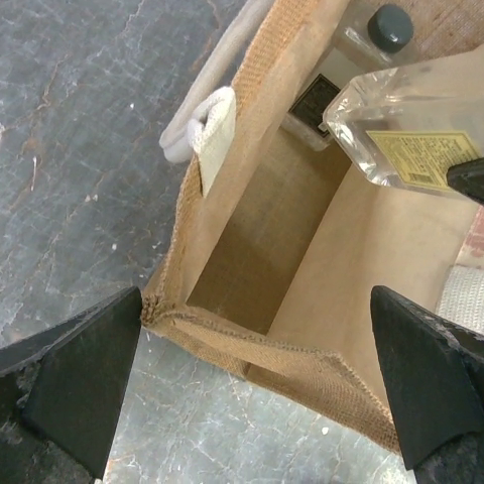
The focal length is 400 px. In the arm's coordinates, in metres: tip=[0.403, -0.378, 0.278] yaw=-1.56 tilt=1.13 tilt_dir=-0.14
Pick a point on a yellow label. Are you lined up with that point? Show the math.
Yellow label: pixel (420, 155)
Where the gripper would land, going straight down: (176, 318)
Offset right in the image ≈ 0.113 m
Offset up in the image ≈ 0.086 m
Image right, in the arm's axes = (cos(yaw), sin(yaw)) = (cos(-1.56), sin(-1.56)) = (0.011, -1.000)
Image up, in the arm's axes = (-sin(yaw), cos(yaw)) = (1.000, 0.011)
Move = offset right × image right + offset up × image up = 0.113 × (0.011, -1.000) + 0.086 × (1.000, 0.011) = (0.087, -0.112) m
Goal = tip + move = (0.403, -0.378) + (0.087, -0.112) = (0.490, -0.490) m
Length of the move = √(0.087² + (-0.112)²) = 0.142 m
Lined up (within 0.02 m)? 0.142 ≥ 0.02, so no
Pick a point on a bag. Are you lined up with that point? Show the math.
Bag: pixel (268, 272)
Where the gripper would land, going straight down: (176, 318)
Offset right in the image ≈ 0.097 m
Offset up in the image ≈ 0.049 m
Image right, in the arm's axes = (cos(yaw), sin(yaw)) = (cos(-1.56), sin(-1.56)) = (0.011, -1.000)
Image up, in the arm's axes = (-sin(yaw), cos(yaw)) = (1.000, 0.011)
Move = offset right × image right + offset up × image up = 0.097 × (0.011, -1.000) + 0.049 × (1.000, 0.011) = (0.050, -0.096) m
Goal = tip + move = (0.403, -0.378) + (0.050, -0.096) = (0.453, -0.474) m
Length of the move = √(0.050² + (-0.096)²) = 0.108 m
Lined up (within 0.02 m)? 0.108 ≥ 0.02, so no
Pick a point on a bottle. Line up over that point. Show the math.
Bottle: pixel (371, 39)
Where the gripper would land, going straight down: (176, 318)
Offset right in the image ≈ 0.126 m
Offset up in the image ≈ 0.213 m
Image right, in the arm's axes = (cos(yaw), sin(yaw)) = (cos(-1.56), sin(-1.56)) = (0.011, -1.000)
Image up, in the arm's axes = (-sin(yaw), cos(yaw)) = (1.000, 0.011)
Move = offset right × image right + offset up × image up = 0.126 × (0.011, -1.000) + 0.213 × (1.000, 0.011) = (0.214, -0.124) m
Goal = tip + move = (0.403, -0.378) + (0.214, -0.124) = (0.617, -0.502) m
Length of the move = √(0.214² + (-0.124)²) = 0.247 m
Already lined up (within 0.02 m)? 0.247 ≥ 0.02, so no
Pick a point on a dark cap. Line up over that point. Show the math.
Dark cap: pixel (389, 25)
Where the gripper would land, going straight down: (176, 318)
Offset right in the image ≈ 0.135 m
Offset up in the image ≈ 0.218 m
Image right, in the arm's axes = (cos(yaw), sin(yaw)) = (cos(-1.56), sin(-1.56)) = (0.011, -1.000)
Image up, in the arm's axes = (-sin(yaw), cos(yaw)) = (1.000, 0.011)
Move = offset right × image right + offset up × image up = 0.135 × (0.011, -1.000) + 0.218 × (1.000, 0.011) = (0.219, -0.133) m
Goal = tip + move = (0.403, -0.378) + (0.219, -0.133) = (0.622, -0.511) m
Length of the move = √(0.219² + (-0.133)²) = 0.256 m
Already lined up (within 0.02 m)? 0.256 ≥ 0.02, so no
